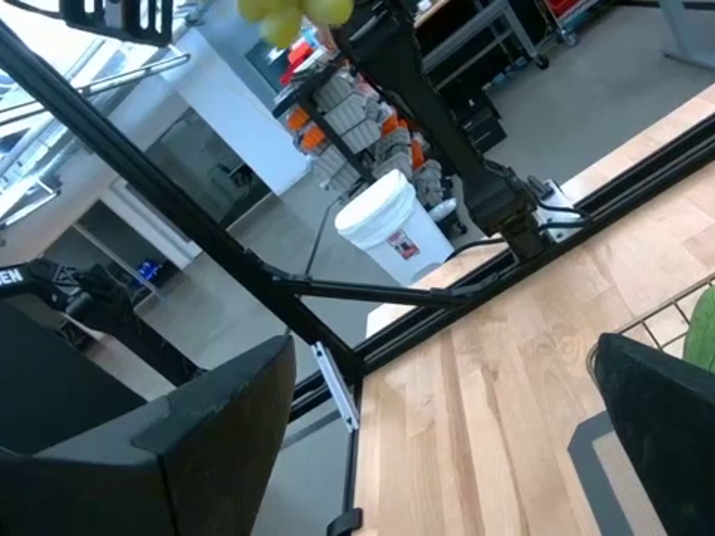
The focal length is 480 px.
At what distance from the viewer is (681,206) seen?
589mm

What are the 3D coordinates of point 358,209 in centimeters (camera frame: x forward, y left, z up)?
(249.6, -1.0, 30.4)

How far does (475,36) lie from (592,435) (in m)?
4.153

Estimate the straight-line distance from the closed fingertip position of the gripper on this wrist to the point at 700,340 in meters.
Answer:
0.317

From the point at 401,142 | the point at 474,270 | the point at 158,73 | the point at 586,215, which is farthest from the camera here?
the point at 158,73

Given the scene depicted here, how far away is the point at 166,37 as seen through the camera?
0.300 m

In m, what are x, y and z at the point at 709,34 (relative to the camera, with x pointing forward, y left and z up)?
(2.495, -1.956, 1.298)

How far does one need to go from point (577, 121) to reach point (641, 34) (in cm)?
92.3

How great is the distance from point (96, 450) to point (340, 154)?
2.722 meters

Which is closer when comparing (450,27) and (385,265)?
(385,265)

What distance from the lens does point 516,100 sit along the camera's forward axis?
3.868 metres

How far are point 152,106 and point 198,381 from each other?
570.8 centimetres

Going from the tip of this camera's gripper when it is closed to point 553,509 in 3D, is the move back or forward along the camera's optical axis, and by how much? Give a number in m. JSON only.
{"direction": "forward", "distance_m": 0.324}

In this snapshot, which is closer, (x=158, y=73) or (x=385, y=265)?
(x=385, y=265)

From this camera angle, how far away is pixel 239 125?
17.506 feet

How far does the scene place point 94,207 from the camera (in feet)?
17.118

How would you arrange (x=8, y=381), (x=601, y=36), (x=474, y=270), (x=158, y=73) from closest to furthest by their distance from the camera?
1. (x=474, y=270)
2. (x=8, y=381)
3. (x=601, y=36)
4. (x=158, y=73)

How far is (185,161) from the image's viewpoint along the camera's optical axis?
5.323 metres

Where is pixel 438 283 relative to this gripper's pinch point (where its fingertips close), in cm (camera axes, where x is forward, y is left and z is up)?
(75.5, -12.8, -0.9)

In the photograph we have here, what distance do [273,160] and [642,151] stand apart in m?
5.087

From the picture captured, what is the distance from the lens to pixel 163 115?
5.174 meters

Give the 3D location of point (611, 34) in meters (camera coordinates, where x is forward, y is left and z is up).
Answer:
(3.491, -1.934, 1.778)

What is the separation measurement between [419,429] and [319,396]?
275 millimetres

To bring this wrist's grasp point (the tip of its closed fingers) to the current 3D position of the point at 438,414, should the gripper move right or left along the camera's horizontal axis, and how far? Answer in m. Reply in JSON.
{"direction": "right", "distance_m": 0.089}

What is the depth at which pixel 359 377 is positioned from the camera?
32.59 inches

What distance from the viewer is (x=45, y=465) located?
44 millimetres

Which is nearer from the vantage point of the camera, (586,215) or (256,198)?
(586,215)
